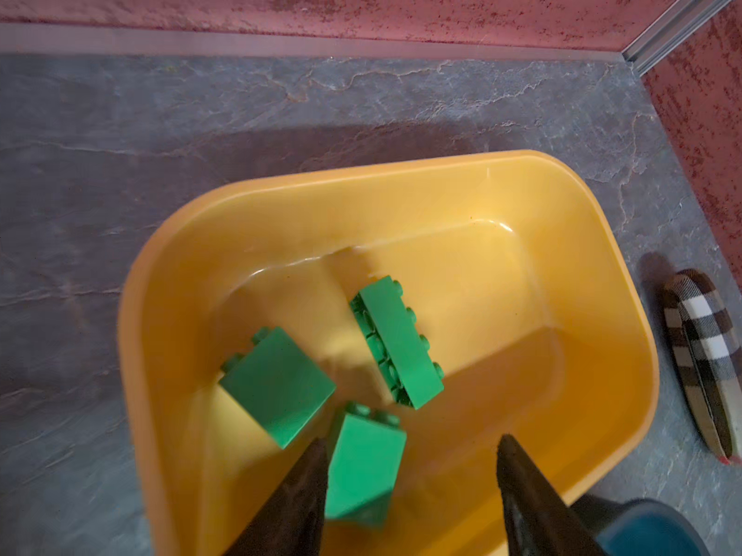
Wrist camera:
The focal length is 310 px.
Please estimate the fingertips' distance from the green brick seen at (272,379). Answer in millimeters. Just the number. 74
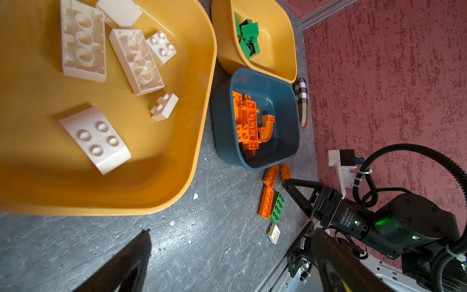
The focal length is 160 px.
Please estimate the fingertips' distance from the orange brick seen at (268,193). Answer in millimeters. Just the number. 326
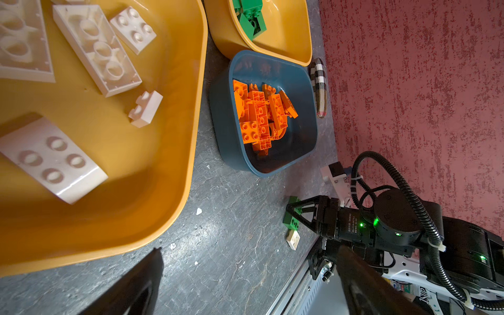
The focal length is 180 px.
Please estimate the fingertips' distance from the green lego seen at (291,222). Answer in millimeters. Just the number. 318
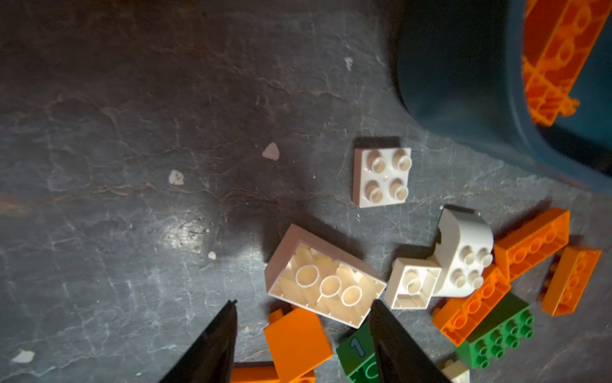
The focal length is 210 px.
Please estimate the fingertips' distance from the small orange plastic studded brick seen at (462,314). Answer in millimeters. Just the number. 154
